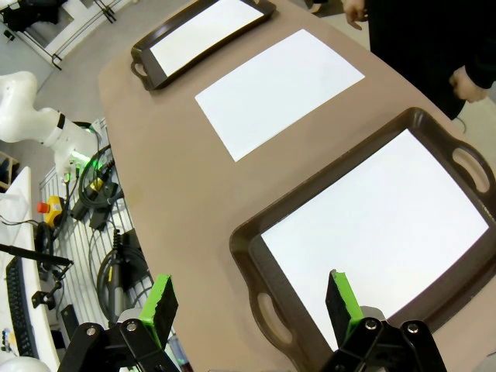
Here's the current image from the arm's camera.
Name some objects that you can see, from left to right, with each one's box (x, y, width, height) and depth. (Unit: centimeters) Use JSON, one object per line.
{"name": "brown serving tray", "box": [131, 0, 145, 91], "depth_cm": 71.5}
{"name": "white paper sheet", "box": [150, 0, 113, 75], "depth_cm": 67.7}
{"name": "white paper sheet", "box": [196, 29, 167, 132], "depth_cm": 53.1}
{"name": "brown serving tray", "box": [230, 108, 266, 263], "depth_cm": 35.0}
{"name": "white paper sheet", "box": [262, 131, 226, 219], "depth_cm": 36.9}

